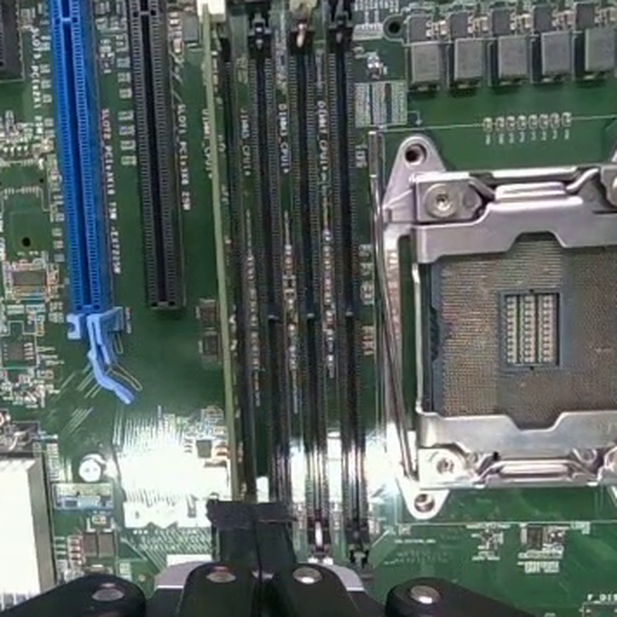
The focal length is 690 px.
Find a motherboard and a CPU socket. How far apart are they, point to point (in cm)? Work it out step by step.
Motherboard: at (144, 207), depth ≈ 18.4 cm
CPU socket: at (538, 345), depth ≈ 17.9 cm
Difference across the image ≈ 11.0 cm
Depth difference = 18.4 − 17.9 = 0.5 cm
Straight-line distance = √(difference across the image² + depth difference²) = √(11.0² + 0.5²) = 11.0 cm
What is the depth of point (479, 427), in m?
0.181
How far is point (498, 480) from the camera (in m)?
0.182
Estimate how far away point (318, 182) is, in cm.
18.0
